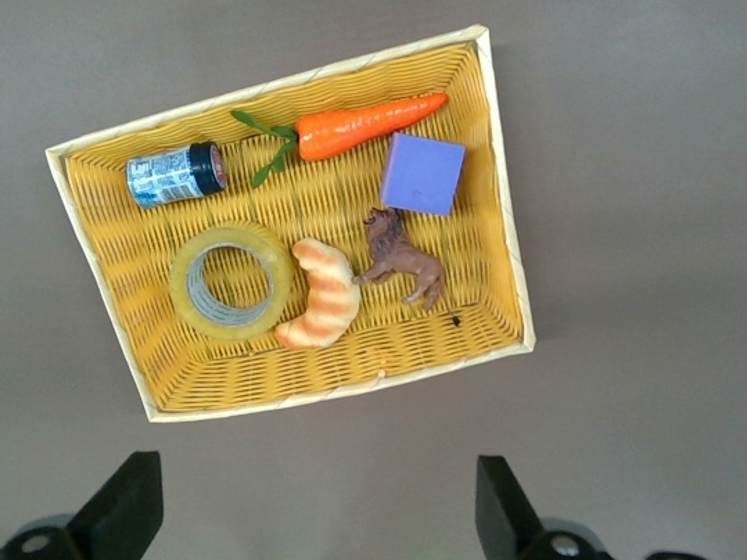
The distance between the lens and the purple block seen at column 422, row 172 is 46.3 cm.
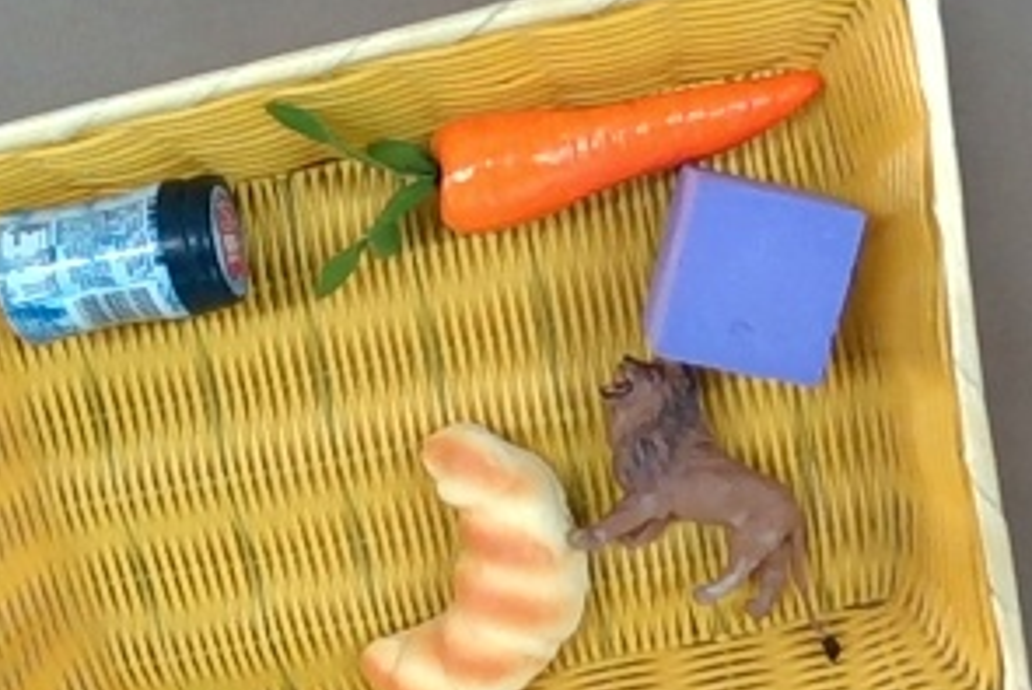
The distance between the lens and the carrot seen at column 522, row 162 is 47.4 cm.
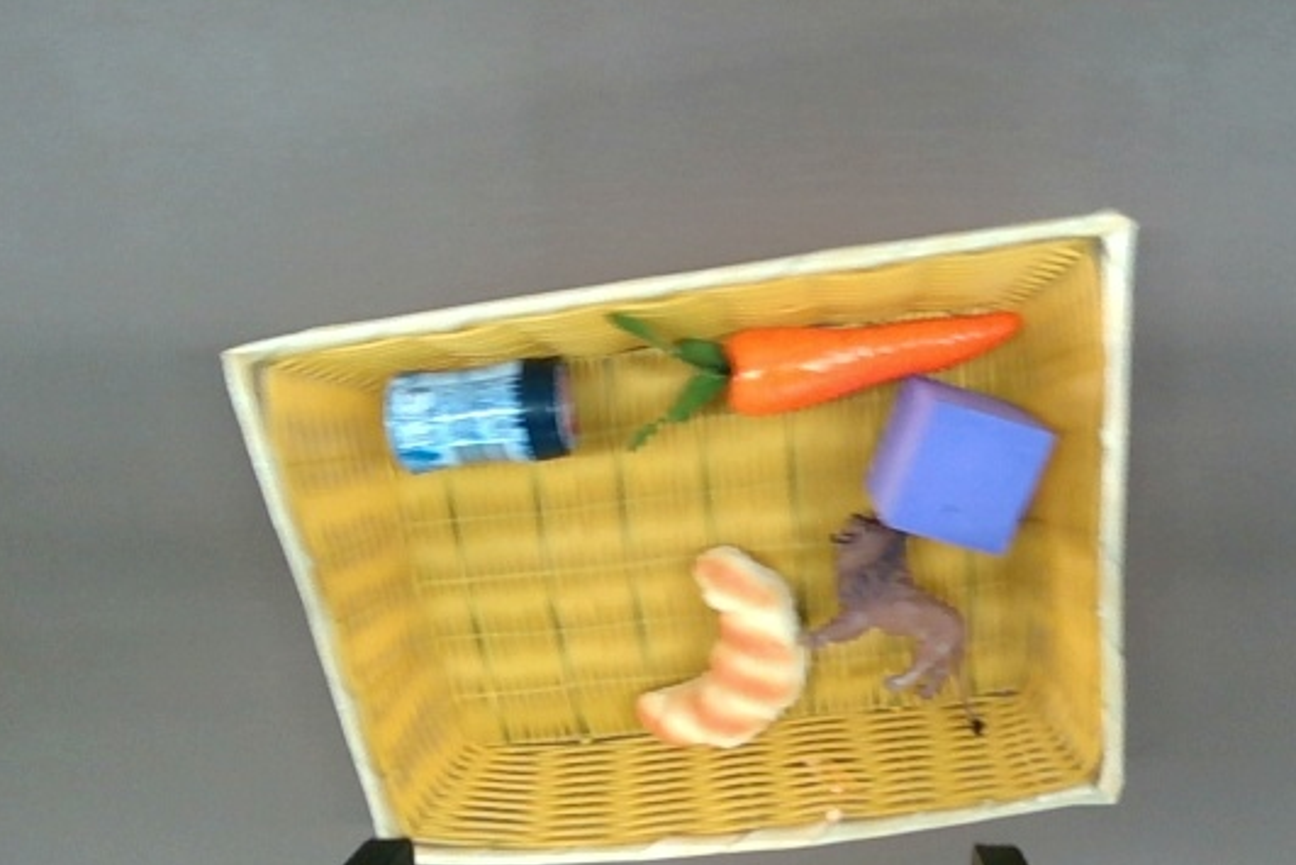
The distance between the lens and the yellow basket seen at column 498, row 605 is 51.3 cm.
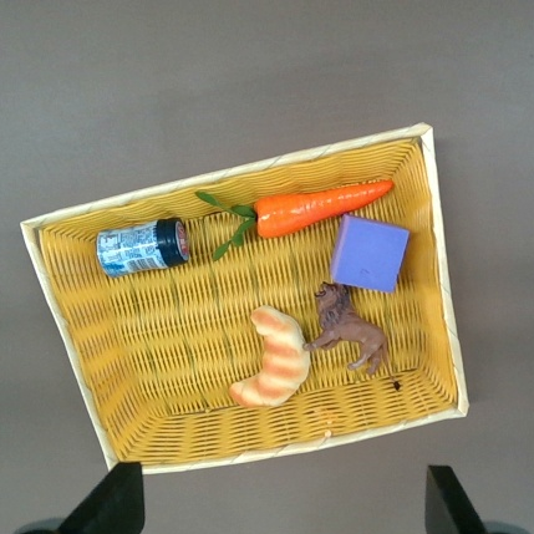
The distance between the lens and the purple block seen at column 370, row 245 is 45.5 cm.
